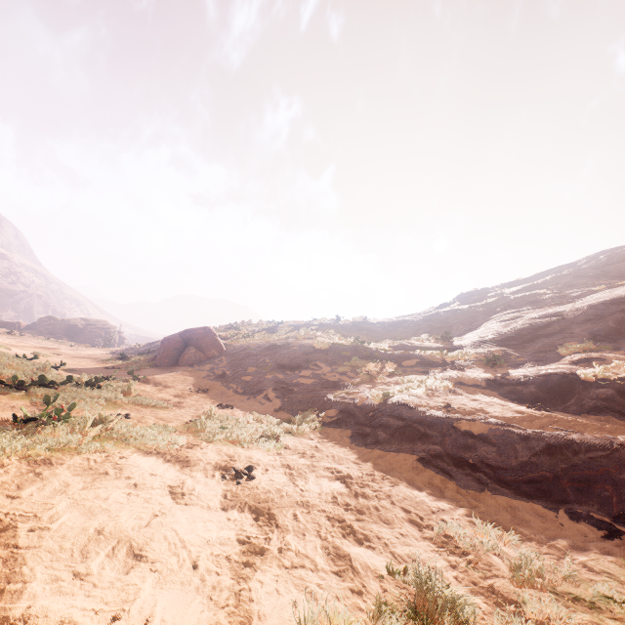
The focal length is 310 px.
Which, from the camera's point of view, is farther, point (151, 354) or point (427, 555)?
point (151, 354)

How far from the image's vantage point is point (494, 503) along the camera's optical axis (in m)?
4.60

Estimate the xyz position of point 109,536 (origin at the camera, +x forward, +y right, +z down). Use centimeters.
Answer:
(255, -166, 183)

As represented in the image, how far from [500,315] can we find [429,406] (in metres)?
15.7

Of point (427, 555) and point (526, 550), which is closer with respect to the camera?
point (427, 555)

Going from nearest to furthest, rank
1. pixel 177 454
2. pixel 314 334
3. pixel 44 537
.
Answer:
pixel 44 537 → pixel 177 454 → pixel 314 334

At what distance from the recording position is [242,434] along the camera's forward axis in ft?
21.1

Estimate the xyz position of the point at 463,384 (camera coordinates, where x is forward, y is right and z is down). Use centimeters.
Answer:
(957, 462, 220)

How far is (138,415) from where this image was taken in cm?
717

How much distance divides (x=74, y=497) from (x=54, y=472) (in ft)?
2.36

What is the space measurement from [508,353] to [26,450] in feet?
46.2

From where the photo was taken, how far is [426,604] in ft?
7.68

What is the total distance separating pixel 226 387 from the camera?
1280 centimetres

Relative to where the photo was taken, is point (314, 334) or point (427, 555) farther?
point (314, 334)

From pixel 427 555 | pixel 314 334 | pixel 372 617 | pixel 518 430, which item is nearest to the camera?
pixel 372 617

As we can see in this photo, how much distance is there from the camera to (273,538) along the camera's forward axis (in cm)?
300

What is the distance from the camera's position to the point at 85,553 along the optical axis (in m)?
2.32

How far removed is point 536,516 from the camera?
430 cm

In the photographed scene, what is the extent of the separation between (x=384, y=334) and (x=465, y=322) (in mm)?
6117

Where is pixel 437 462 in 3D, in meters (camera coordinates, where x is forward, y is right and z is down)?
(5.76, 2.31, 2.76)

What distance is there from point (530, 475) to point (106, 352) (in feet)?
117

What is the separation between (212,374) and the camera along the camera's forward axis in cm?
1472

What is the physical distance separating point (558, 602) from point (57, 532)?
4.28 meters
